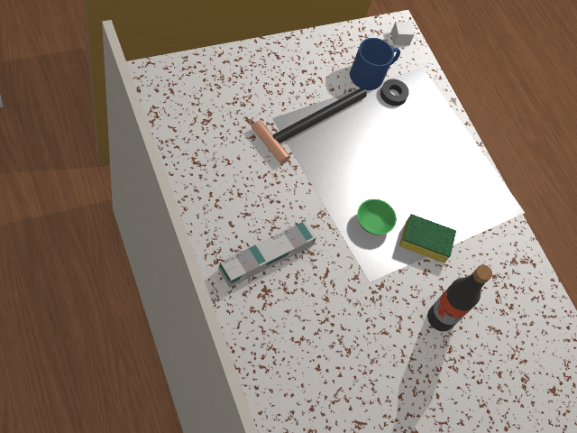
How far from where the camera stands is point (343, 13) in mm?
2212

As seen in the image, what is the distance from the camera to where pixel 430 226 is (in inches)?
65.64

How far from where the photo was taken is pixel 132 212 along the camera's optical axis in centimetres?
197.1

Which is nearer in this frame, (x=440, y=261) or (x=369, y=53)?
(x=440, y=261)

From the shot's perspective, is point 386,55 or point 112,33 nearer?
point 112,33

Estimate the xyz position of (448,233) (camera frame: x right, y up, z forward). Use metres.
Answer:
(0.343, -0.036, 1.667)

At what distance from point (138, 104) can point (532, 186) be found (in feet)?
5.291

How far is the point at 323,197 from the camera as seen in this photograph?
1699 millimetres

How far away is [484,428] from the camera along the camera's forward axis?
1.513 metres

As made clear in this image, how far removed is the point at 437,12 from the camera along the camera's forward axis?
9.906 feet

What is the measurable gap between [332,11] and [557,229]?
1096 mm

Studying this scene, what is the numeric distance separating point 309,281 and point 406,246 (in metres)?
0.229

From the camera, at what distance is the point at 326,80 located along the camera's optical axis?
1856 mm

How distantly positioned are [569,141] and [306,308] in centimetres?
165.7

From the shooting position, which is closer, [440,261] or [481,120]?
[440,261]

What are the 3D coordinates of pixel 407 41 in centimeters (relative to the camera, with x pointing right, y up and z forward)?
(29.6, 43.5, 194.0)

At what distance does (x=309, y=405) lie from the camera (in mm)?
1475
